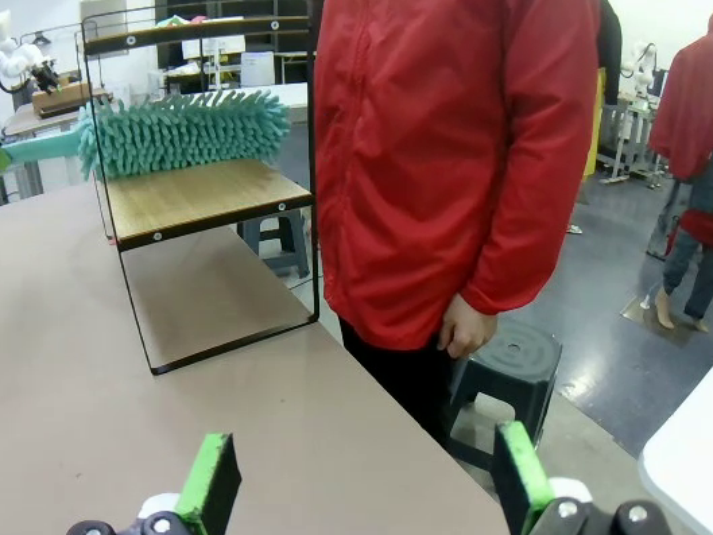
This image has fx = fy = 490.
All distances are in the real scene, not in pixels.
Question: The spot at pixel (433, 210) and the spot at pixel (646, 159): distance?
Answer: 4919mm

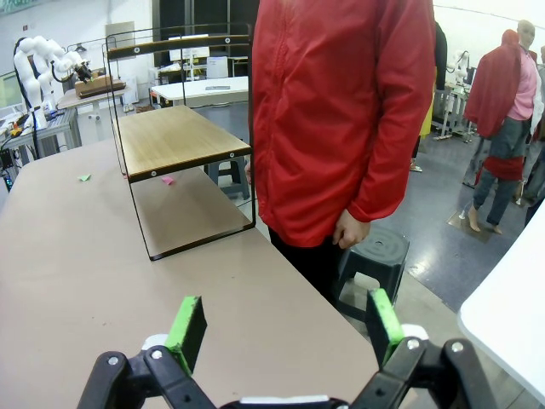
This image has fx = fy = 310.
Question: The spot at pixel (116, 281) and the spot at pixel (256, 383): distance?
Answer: 285mm

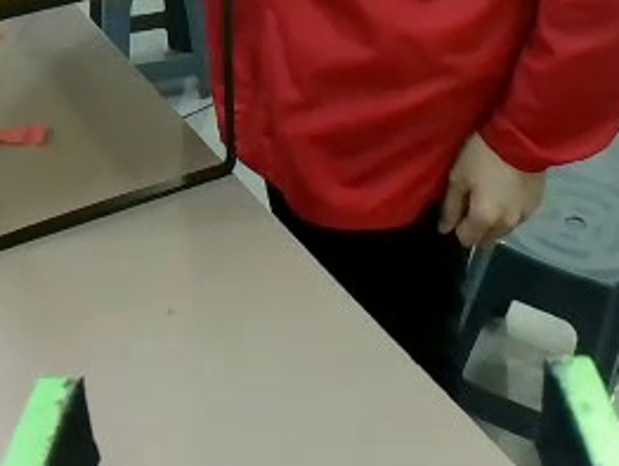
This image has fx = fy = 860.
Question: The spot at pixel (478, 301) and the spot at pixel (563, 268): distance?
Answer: 166mm

